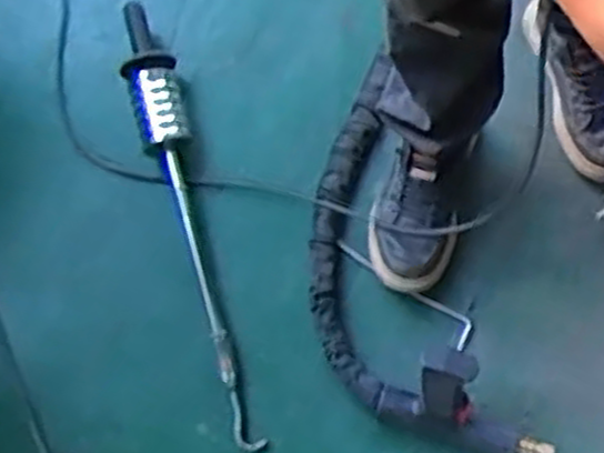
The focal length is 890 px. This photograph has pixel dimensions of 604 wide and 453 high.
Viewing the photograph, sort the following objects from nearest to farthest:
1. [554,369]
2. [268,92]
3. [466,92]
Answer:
[466,92], [554,369], [268,92]

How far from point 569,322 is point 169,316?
54.0 cm

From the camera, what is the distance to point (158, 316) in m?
1.238

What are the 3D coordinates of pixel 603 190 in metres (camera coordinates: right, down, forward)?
(0.379, -0.045, 1.111)

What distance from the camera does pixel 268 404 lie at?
3.544ft

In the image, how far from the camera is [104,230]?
118.8cm

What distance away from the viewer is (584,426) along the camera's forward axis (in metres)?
1.058

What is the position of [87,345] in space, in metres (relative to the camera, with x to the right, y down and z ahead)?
(-0.287, 0.159, 1.186)

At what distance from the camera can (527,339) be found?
1107mm

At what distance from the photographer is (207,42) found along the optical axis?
1246 millimetres

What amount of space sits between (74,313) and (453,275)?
1.634ft

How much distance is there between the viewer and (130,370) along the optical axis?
1217mm

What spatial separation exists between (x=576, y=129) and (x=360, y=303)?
0.349 m

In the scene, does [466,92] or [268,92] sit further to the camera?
[268,92]

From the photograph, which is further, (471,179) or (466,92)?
(471,179)

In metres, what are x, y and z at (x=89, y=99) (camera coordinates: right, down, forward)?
(-0.279, -0.167, 1.166)

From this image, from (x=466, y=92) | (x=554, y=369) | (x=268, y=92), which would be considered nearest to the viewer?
(x=466, y=92)

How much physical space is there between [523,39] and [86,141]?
22.80 inches

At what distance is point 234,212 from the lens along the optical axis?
1144 mm

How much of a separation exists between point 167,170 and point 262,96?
174 mm

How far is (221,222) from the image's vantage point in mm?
1135

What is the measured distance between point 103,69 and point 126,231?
0.742ft

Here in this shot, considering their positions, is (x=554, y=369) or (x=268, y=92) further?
(x=268, y=92)
